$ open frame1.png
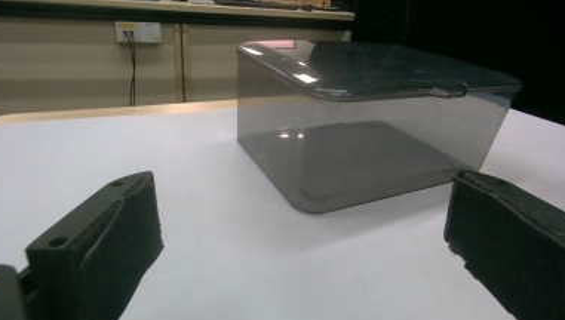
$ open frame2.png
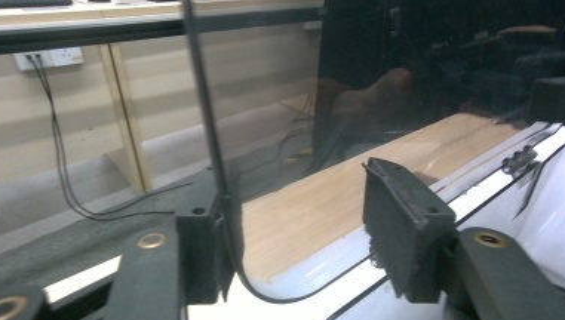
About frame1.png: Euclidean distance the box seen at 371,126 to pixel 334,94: 0.04 m
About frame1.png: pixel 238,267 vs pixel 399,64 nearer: pixel 238,267
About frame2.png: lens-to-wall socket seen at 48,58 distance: 0.94 m
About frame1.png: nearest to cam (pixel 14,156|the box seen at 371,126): the box seen at 371,126
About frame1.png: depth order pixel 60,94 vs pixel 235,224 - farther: pixel 60,94
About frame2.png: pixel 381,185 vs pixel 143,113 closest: pixel 381,185
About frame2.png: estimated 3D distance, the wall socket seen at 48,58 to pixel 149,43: 0.32 m
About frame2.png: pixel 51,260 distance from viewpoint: 1.07 m
